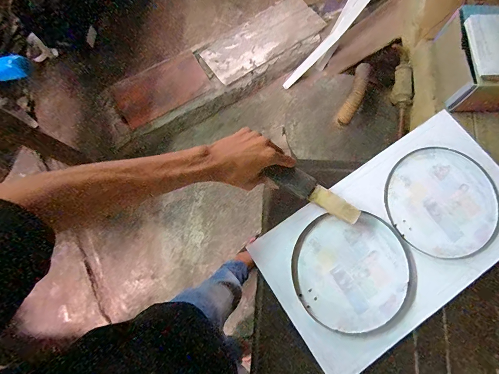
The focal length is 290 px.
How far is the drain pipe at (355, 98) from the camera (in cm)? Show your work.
Edges: (368, 63), (341, 126)
Physical size ~ 21.9 cm
Apparent size = sqrt((368 - 341)**2 + (126 - 63)**2) = 69 px
Depth = focal length * physical size / apparent size = 290 * 21.9 / 69 = 92.0 cm
